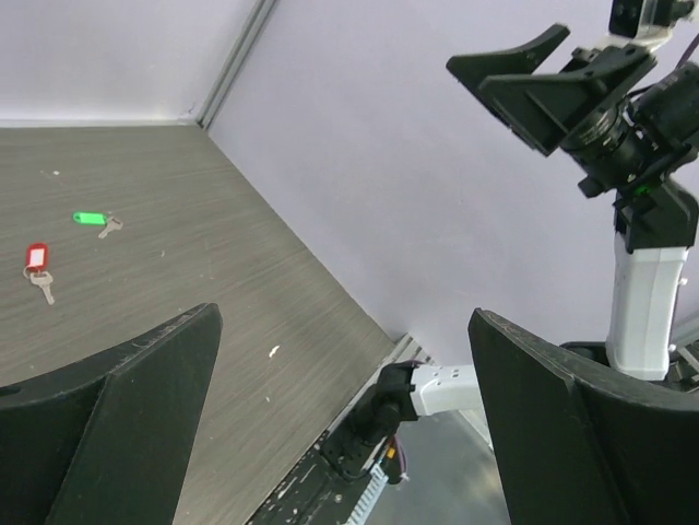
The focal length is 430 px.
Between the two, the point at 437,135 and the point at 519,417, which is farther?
the point at 437,135

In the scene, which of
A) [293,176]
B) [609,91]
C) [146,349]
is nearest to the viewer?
[146,349]

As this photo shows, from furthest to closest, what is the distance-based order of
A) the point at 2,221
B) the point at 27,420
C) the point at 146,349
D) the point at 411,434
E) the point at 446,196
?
the point at 446,196 → the point at 411,434 → the point at 2,221 → the point at 146,349 → the point at 27,420

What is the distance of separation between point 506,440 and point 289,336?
67.9cm

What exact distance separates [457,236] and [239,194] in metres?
0.482

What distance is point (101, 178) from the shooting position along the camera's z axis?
28.97 inches

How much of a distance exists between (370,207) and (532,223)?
332 millimetres

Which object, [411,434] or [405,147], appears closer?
[411,434]

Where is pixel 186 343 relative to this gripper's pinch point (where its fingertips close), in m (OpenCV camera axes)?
(-0.043, 0.005, -0.032)

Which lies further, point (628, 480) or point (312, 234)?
point (312, 234)

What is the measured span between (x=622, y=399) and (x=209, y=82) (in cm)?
109.3

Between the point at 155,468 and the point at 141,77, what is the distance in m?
0.926

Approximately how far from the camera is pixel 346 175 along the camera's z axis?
3.101ft

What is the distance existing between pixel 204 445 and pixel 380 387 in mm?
260

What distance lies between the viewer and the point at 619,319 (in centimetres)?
49.3

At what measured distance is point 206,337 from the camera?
13.3cm

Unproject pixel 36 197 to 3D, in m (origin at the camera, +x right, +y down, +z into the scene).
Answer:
(-0.471, -0.101, 0.636)

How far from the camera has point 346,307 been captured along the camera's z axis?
0.929 metres

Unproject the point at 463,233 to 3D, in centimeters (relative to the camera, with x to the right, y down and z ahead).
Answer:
(23.1, -6.3, 86.7)

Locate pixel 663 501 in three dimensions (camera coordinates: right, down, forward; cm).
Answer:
(4.6, 3.4, 6.2)

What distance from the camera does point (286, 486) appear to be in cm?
58.6

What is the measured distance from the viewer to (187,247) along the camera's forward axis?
0.758 m

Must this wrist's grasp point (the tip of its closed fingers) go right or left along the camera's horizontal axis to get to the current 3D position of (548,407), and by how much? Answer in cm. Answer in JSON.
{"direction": "right", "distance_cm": 4.4}

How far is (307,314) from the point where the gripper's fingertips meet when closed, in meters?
0.696

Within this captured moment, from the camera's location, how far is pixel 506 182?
80.1 cm

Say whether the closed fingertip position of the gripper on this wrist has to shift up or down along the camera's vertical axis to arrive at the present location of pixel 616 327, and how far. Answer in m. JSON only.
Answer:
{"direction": "down", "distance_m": 0.057}

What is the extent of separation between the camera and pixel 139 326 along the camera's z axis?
0.605m
